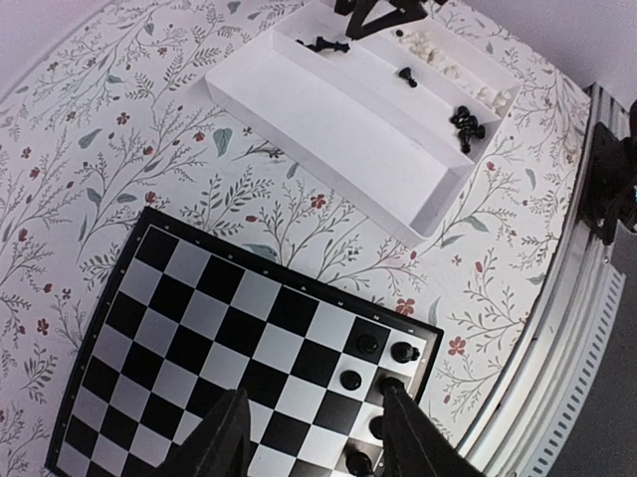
Operator: Does the ray from the fingers go within 0.047 metres of the white compartmented tray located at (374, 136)?
Robot: no
Operator: how far is the hand from the board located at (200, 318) at the finger tips
(in m) Round it.
Robot: 0.19
Operator: Along the approach direction, how far is the white compartmented tray past the fingertips? (in m) Round it.
Robot: 0.28
